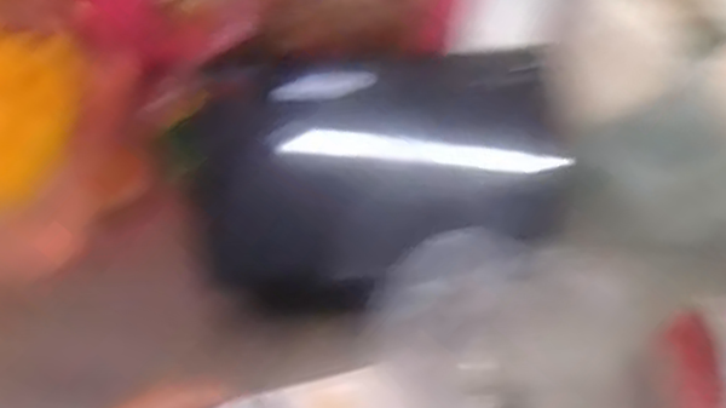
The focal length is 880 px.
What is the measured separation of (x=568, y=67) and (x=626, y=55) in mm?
40

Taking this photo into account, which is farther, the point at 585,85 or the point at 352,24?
the point at 352,24

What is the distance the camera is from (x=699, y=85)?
649 millimetres

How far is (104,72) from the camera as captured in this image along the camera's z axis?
741 mm

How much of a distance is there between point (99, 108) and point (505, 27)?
336 millimetres

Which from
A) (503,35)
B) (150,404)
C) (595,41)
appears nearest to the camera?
(150,404)

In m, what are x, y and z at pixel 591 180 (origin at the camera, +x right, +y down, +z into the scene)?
(0.167, -0.016, 0.671)

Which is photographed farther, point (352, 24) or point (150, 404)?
point (352, 24)

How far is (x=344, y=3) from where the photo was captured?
2.645 ft

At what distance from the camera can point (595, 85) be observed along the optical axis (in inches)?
25.79

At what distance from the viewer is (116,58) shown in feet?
2.46

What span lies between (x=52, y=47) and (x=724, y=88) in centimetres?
53.6

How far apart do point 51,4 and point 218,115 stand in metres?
0.28

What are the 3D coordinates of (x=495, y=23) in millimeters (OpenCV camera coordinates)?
(104, -143, 725)

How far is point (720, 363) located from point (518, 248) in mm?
160

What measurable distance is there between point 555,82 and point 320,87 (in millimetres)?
171

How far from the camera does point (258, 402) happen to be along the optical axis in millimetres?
543

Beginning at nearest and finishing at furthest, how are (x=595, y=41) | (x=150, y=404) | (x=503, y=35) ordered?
(x=150, y=404), (x=595, y=41), (x=503, y=35)

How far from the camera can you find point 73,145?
0.72 m

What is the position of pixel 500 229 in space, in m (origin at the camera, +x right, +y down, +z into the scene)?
(0.104, 0.020, 0.686)

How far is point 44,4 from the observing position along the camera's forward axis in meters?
0.81

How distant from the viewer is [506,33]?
72.6 cm
